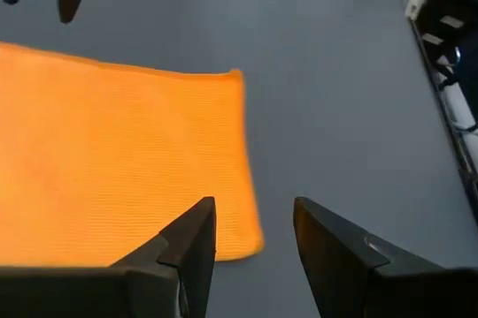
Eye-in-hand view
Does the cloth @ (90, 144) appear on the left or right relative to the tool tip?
left

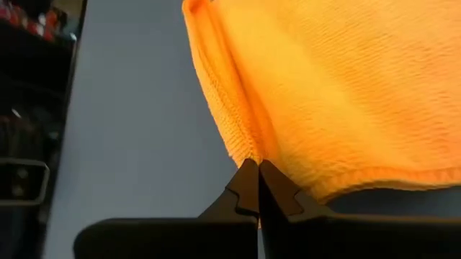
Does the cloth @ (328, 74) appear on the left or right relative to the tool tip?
right

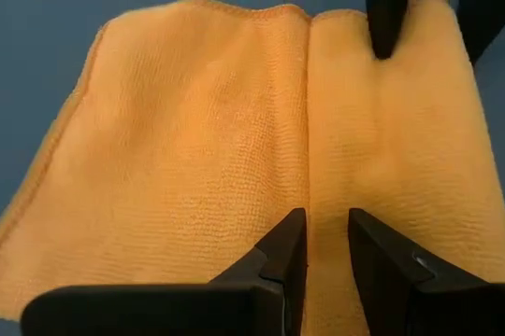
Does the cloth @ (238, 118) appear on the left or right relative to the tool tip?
left

